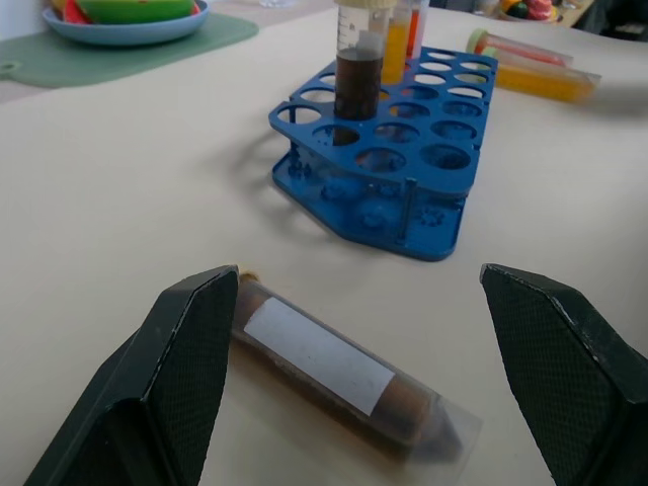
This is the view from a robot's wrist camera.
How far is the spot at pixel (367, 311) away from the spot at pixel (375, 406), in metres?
~0.06 metres
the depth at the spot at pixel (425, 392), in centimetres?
~14 centimetres
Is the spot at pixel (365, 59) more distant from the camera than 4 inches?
yes
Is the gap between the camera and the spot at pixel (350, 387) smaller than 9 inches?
yes
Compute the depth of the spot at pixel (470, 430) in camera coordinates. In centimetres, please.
~14 centimetres
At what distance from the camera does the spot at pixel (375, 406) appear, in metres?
~0.13 metres
